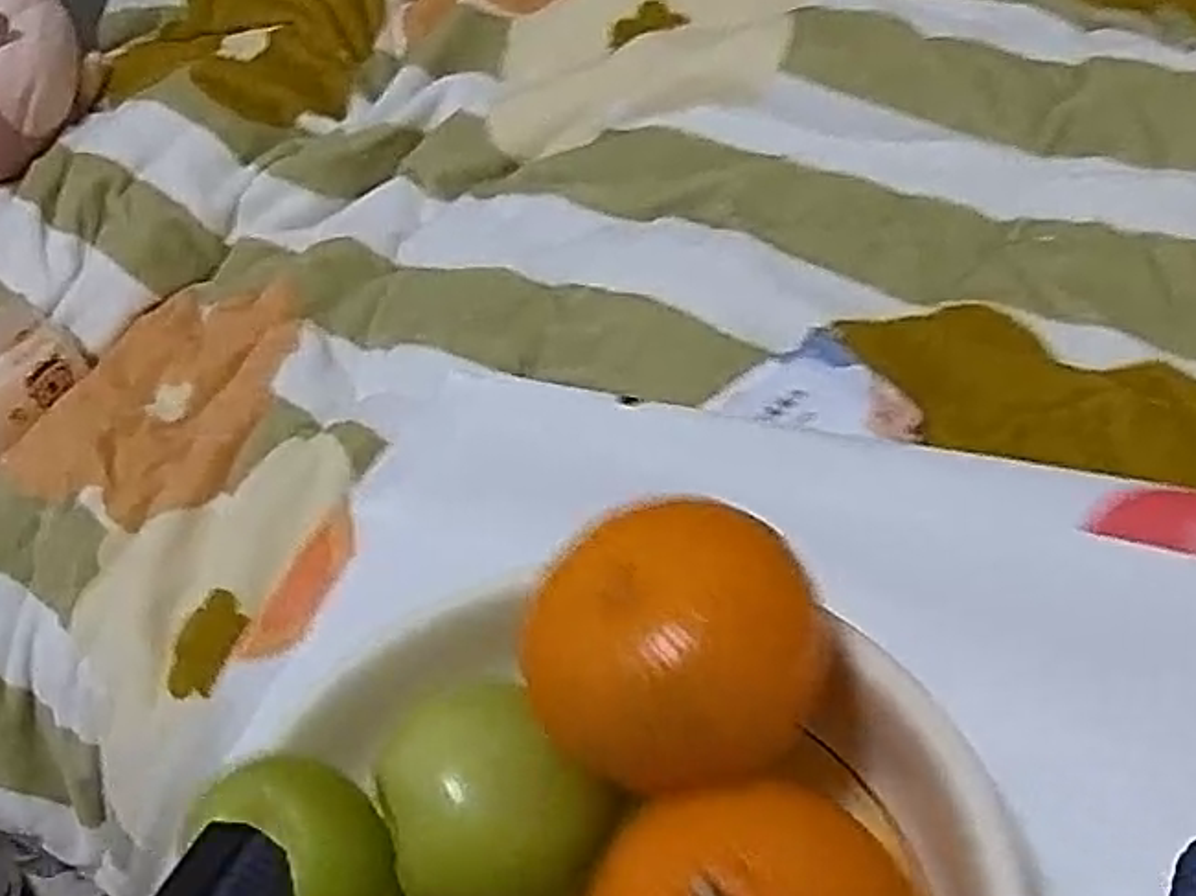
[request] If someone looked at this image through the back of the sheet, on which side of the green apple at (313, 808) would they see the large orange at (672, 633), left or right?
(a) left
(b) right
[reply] (a) left
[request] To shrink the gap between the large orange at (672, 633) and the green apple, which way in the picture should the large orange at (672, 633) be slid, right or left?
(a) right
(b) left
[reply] (b) left
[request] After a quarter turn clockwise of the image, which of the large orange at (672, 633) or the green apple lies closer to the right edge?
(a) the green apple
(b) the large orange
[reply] (b) the large orange
